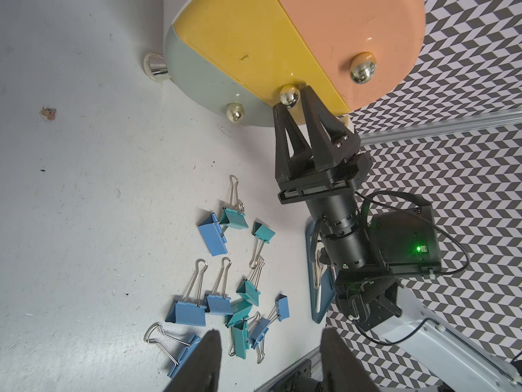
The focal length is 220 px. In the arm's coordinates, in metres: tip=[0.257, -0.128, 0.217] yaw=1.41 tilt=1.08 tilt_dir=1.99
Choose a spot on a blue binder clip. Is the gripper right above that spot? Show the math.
Blue binder clip: pixel (186, 313)
Where the gripper would land: (81, 273)
Gap right in the image: about 0.107 m
Gap up in the image: about -0.069 m
Image right, in the arm's axes = (cos(yaw), sin(yaw)) = (cos(1.41), sin(1.41)) = (0.160, 0.987)
Image up, in the arm's axes = (-sin(yaw), cos(yaw)) = (-0.987, 0.160)
Move = gap right * image right + gap up * image up = 0.107 * (0.160, 0.987) + (-0.069) * (-0.987, 0.160) = (0.085, 0.095) m
New position = tip + move = (0.257, -0.128) + (0.085, 0.095) = (0.342, -0.033) m
Length of the move = sqrt(0.085^2 + 0.095^2) = 0.127 m
Lined up (within 0.02 m)? 0.127 >= 0.02, so no
